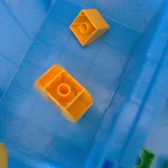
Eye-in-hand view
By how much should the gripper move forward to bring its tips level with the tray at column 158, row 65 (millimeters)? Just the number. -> 59
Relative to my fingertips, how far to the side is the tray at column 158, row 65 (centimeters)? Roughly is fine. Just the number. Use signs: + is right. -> +5
